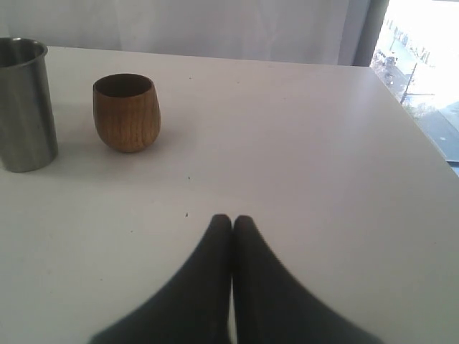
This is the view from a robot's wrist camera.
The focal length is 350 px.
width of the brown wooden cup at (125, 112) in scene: 8.1 centimeters
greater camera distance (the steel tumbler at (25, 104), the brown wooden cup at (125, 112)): The brown wooden cup
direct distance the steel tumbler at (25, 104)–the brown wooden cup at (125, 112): 10.1 centimeters
